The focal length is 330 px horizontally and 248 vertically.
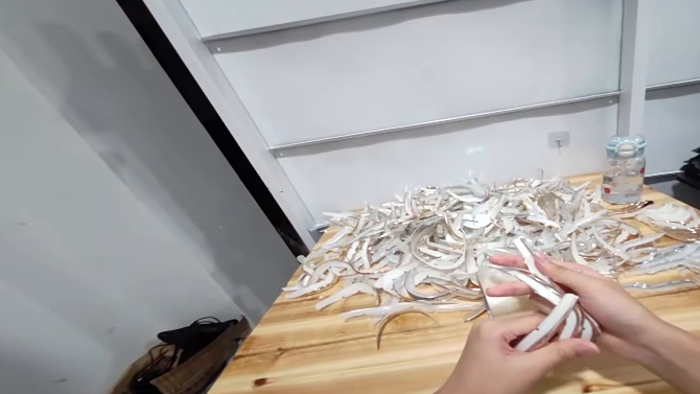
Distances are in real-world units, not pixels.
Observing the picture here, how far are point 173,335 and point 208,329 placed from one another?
4.43 inches

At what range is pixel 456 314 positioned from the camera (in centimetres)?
41.5

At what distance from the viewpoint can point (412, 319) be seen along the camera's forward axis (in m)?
0.434

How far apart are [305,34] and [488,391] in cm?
85.1

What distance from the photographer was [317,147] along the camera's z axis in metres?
0.903

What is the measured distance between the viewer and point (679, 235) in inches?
15.50

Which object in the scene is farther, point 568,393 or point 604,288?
point 568,393

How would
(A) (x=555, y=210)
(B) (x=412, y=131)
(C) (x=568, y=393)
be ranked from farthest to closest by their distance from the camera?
(B) (x=412, y=131) > (A) (x=555, y=210) > (C) (x=568, y=393)

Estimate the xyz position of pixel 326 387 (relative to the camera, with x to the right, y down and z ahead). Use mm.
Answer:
(-24, 285, 381)

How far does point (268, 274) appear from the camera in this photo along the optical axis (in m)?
1.649

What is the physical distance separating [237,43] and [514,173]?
715 millimetres

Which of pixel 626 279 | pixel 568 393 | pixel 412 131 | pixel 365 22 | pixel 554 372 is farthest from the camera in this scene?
pixel 412 131

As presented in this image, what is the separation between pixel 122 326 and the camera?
151.9 cm

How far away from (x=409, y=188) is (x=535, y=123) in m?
0.387

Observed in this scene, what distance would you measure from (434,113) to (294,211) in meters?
0.503

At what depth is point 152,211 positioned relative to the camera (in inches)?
51.04

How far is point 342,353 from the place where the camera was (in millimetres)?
423

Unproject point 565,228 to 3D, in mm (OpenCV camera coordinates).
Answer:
(362, 70, 487)

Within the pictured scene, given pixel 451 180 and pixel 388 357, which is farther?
pixel 451 180

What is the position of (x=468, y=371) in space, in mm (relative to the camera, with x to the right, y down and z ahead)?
(86, 177, 227)

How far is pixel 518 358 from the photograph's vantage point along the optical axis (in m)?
0.210

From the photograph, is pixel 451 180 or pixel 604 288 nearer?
pixel 604 288

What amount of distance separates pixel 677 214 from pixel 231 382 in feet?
2.461
